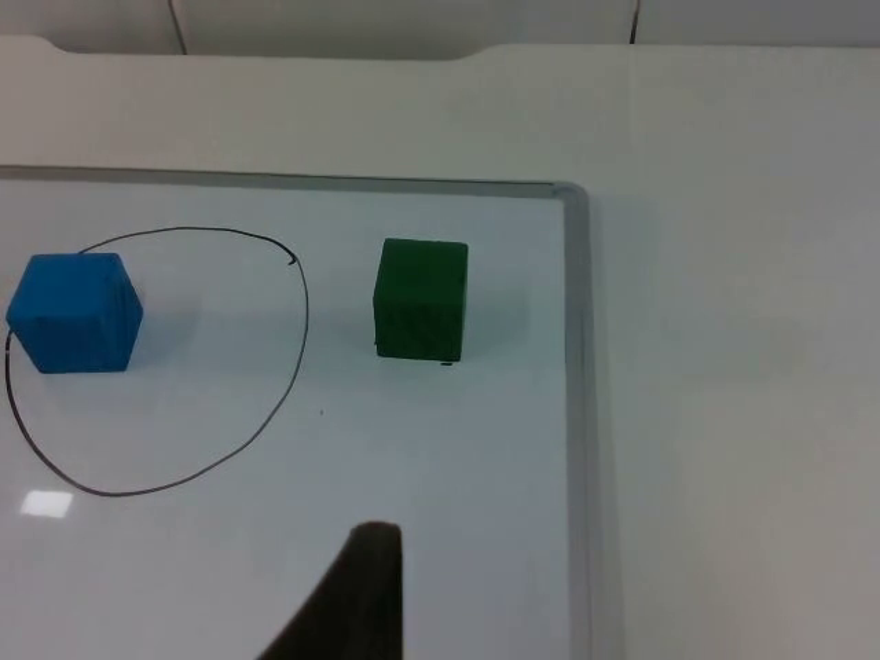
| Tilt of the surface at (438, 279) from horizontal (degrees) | 3 |
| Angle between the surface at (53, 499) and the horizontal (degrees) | 0 |
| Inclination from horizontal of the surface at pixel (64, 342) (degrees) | 88 |
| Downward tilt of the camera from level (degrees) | 47 |
